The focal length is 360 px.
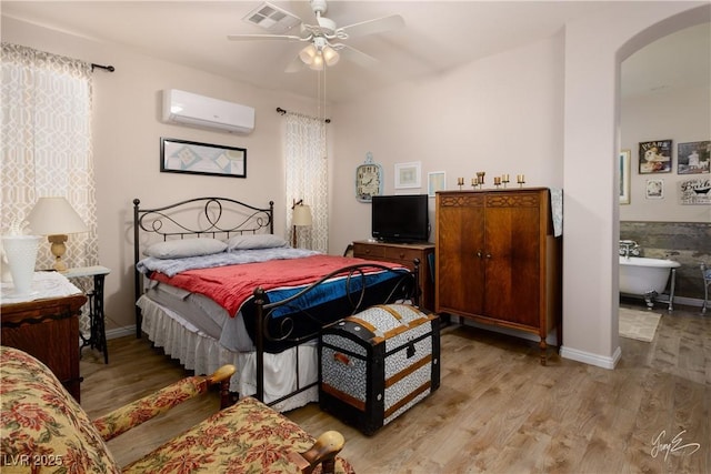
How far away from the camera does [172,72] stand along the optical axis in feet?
12.6

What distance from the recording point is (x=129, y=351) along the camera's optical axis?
10.5 feet

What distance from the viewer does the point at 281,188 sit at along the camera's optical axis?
479cm

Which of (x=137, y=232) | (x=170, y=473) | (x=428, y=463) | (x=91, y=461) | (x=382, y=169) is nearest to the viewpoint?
(x=91, y=461)

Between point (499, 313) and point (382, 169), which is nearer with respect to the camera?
point (499, 313)

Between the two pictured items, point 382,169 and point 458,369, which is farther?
point 382,169

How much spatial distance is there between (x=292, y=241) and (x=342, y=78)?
2143 mm

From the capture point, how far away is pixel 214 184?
4203mm

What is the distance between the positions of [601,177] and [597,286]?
88cm

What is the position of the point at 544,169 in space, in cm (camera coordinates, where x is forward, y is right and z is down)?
(338, 176, -63)

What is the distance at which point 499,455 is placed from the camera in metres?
1.85

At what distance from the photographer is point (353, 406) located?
204 cm

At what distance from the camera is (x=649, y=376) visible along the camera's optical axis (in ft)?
8.84

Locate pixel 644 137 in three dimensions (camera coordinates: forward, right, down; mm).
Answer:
(4918, 3915, -1353)

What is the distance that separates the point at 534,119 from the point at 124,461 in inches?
156

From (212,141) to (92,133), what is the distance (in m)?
1.15

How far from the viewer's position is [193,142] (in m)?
4.00

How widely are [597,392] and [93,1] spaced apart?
15.1ft

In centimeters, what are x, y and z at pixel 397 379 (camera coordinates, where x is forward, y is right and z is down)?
(210, 24, 82)

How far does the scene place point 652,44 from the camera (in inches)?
137

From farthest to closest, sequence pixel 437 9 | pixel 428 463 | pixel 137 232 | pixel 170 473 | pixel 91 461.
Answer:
pixel 137 232
pixel 437 9
pixel 428 463
pixel 170 473
pixel 91 461

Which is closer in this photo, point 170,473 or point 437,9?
point 170,473

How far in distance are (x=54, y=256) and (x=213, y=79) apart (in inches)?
95.0
